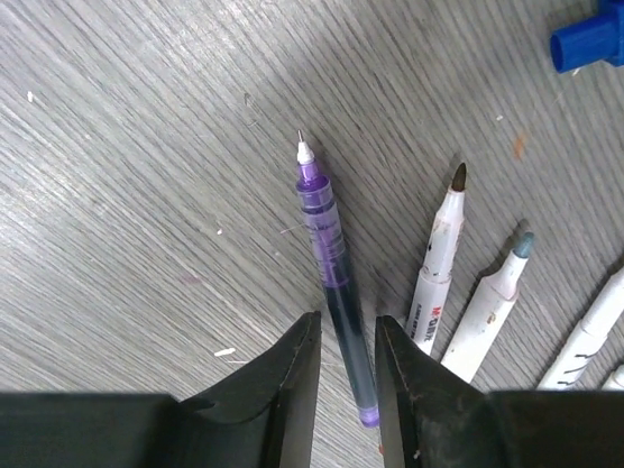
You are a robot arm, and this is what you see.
> From fingertips to the slim white pen at (589,335), what's the distance?
0.082 m
> What is the Euclidean distance from the gripper fingertips to the slim purple pen at (315,192)?
0.052 m
